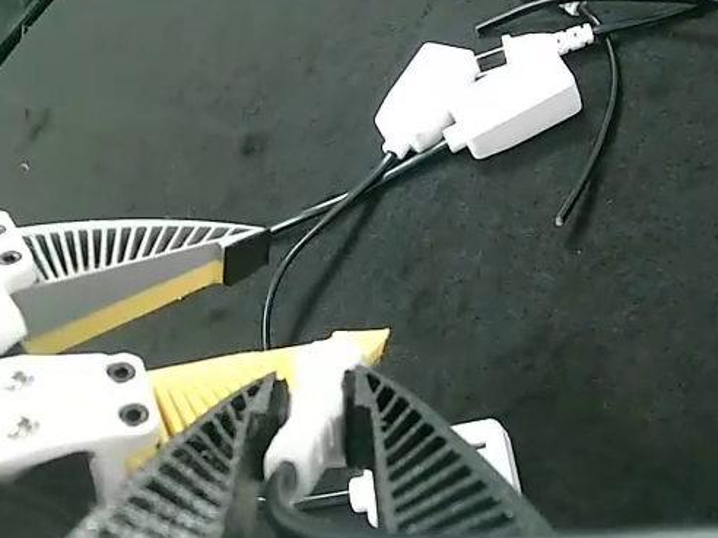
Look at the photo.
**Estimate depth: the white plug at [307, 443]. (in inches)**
4.5 in

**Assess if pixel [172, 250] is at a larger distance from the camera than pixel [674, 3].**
No

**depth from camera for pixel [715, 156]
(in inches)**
9.9 in

